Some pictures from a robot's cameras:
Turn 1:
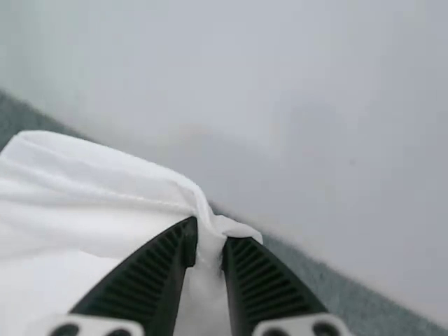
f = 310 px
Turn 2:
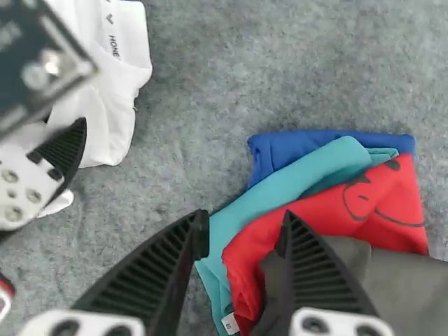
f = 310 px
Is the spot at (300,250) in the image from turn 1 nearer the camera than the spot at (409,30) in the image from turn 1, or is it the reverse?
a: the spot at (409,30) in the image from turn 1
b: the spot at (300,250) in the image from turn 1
a
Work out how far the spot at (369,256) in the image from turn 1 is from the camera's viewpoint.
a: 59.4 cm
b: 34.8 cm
b
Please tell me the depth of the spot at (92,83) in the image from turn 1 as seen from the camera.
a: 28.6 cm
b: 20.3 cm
a
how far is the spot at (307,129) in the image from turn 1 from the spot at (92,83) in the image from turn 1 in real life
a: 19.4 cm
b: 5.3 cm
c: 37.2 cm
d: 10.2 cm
a
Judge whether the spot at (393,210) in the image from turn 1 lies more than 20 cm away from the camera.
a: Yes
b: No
a
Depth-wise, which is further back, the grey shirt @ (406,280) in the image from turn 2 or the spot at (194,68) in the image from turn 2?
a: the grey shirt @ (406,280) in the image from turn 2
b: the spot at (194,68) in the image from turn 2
b
